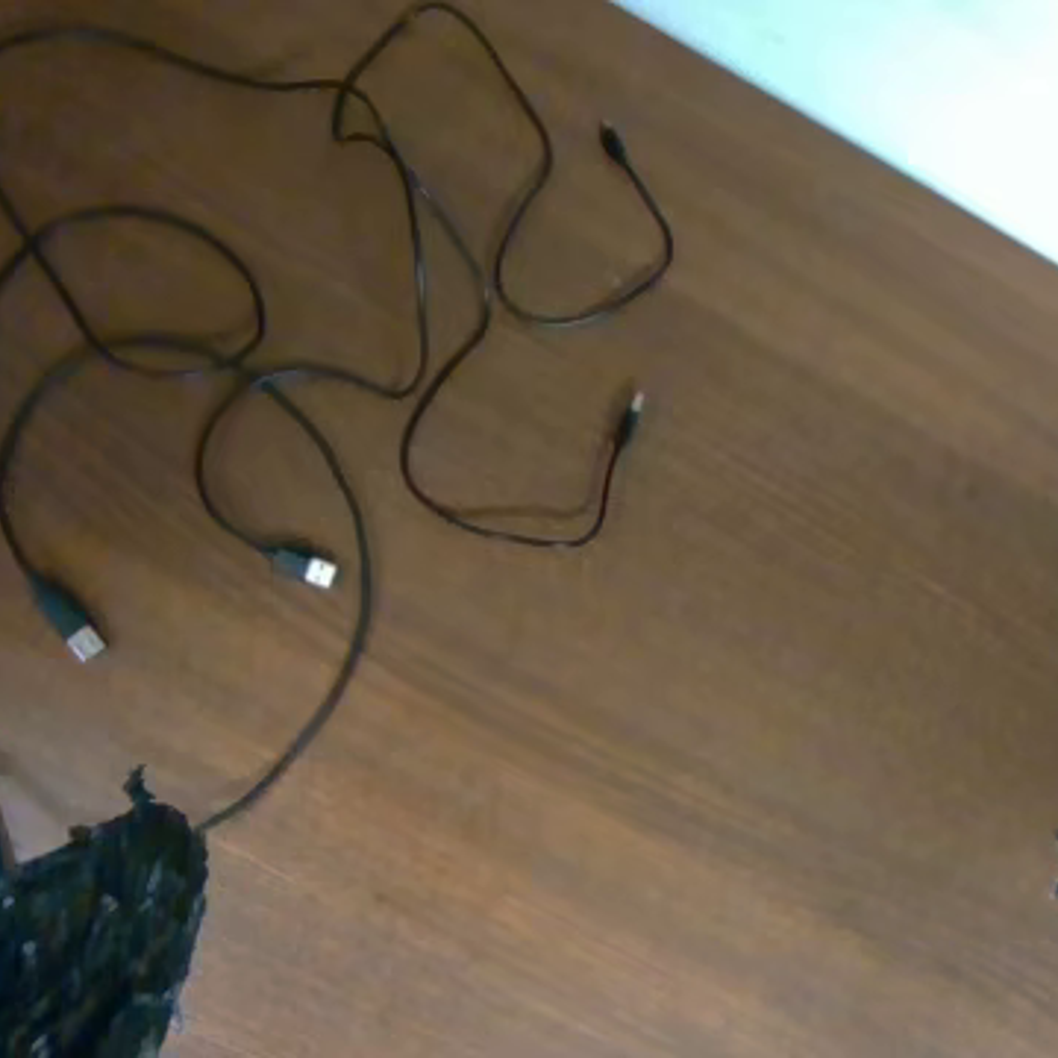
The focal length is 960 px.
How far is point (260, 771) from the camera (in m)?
0.46
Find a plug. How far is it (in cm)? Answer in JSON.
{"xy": [63, 612], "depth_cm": 45.2}
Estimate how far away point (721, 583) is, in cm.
52.7
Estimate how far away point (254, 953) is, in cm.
44.5
